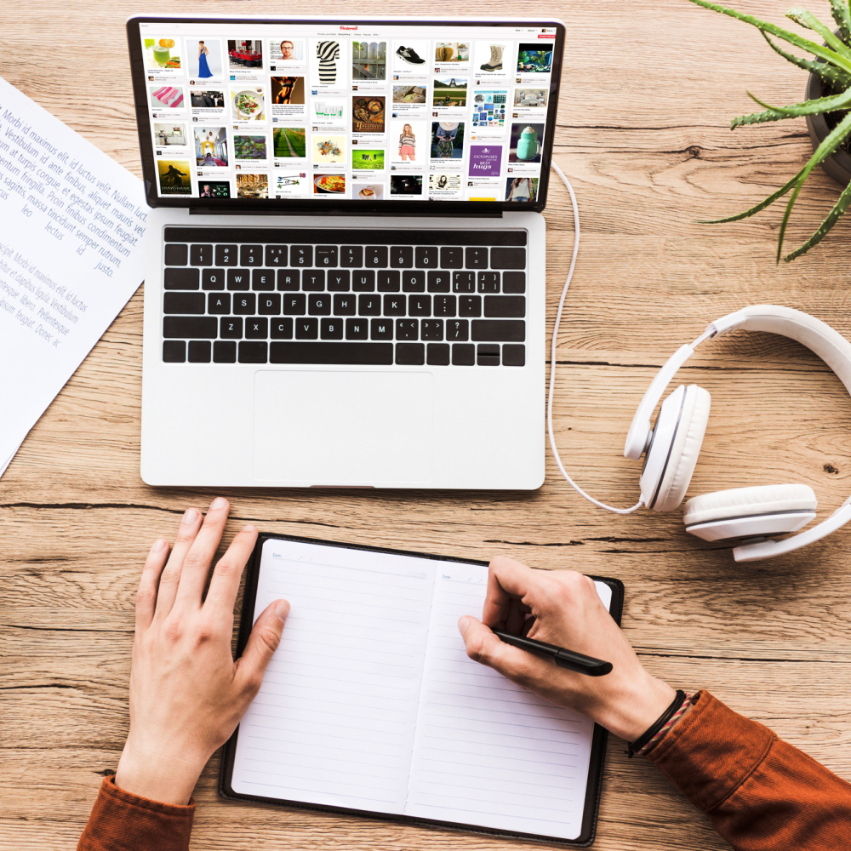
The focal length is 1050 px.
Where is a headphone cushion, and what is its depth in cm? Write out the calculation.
Location: (749, 503)
Opposite edges: (686, 510), (813, 494)
Size in the image = √((813 − 686)² + (510 − 494)²) = 128 px
Actual size ≈ 9.1 cm
Distance = focal length × actual size ÷ size in the image = 1050 × 9.1 ÷ 128 = 74.6 cm
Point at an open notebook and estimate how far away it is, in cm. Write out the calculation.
Location: (403, 702)
Opposite edges: (243, 610), (594, 811)
Size in the image = √((594 − 243)² + (811 − 610)²) = 404 px
Actual size ≈ 30.3 cm
Distance = focal length × actual size ÷ size in the image = 1050 × 30.3 ÷ 404 = 78.8 cm
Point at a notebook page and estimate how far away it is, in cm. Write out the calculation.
Location: (492, 733)
Opposite edges: (438, 568), (533, 833)
Size in the image = √((533 − 438)² + (833 − 568)²) = 282 px
Actual size ≈ 21.1 cm
Distance = focal length × actual size ÷ size in the image = 1050 × 21.1 ÷ 282 = 78.6 cm
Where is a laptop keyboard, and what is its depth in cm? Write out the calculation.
Location: (344, 297)
Opposite edges: (165, 294), (525, 297)
Size in the image = √((525 − 165)² + (297 − 294)²) = 360 px
Actual size ≈ 26.9 cm
Distance = focal length × actual size ÷ size in the image = 1050 × 26.9 ÷ 360 = 78.5 cm
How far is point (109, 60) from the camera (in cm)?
81.1
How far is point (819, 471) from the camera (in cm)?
80.3
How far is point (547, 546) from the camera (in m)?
0.796
